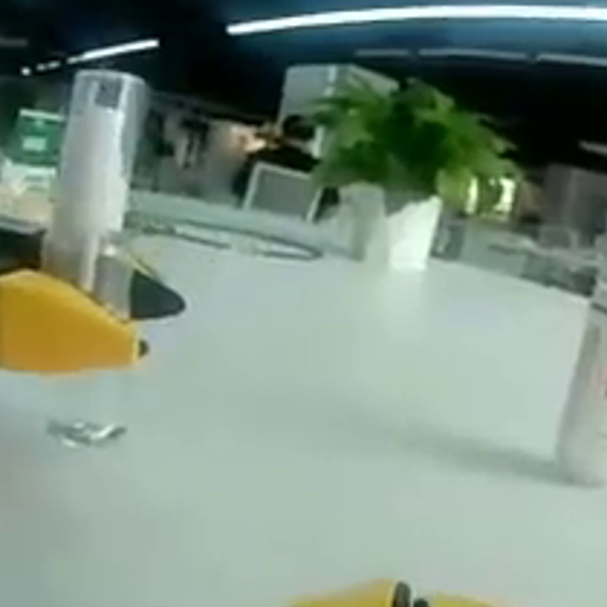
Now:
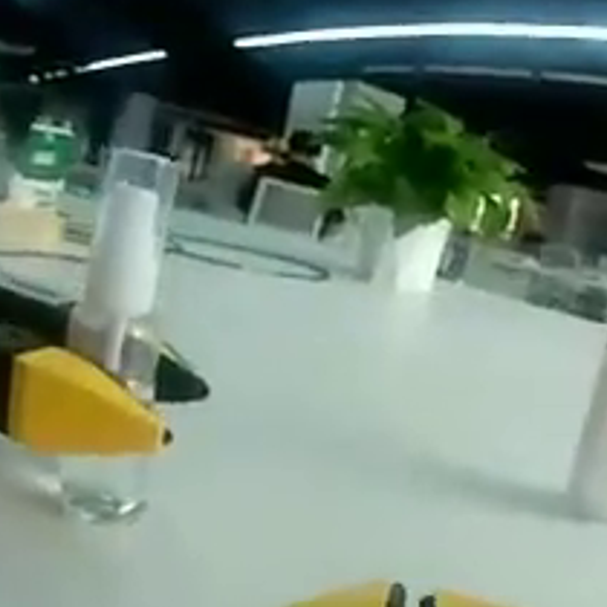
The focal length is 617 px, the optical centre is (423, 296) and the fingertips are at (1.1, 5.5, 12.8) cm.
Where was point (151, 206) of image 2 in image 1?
[118, 124]
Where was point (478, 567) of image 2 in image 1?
[464, 535]
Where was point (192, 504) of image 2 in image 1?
[179, 463]
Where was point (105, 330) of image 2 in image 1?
[78, 253]
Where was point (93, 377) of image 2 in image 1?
[68, 294]
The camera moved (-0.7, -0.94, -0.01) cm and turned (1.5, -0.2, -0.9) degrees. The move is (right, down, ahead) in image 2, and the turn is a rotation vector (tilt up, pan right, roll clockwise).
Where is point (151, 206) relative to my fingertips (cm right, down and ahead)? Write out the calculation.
Same point in image 1: (118, 124)
Lens distortion: too large to triangulate
Depth by eye ≈ 17.4 cm
Right of the camera ≈ -8.3 cm
Down from the camera ≈ -2.8 cm
Offset = (right, down, depth) - fingertips = (-8.3, -2.8, 17.4) - (1.1, 5.5, 12.8) = (-9.4, -8.3, 4.6) cm
Is that point where the fingertips would close? no
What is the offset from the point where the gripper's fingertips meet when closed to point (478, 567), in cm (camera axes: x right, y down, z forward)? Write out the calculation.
Same point in image 1: (464, 535)
Lens distortion: too large to triangulate
Depth by eye ≈ 21.4 cm
Right of the camera ≈ 2.0 cm
Down from the camera ≈ 10.1 cm
Offset = (right, down, depth) - fingertips = (2.0, 10.1, 21.4) - (1.1, 5.5, 12.8) = (0.9, 4.6, 8.6) cm
Is that point where the fingertips would close? no
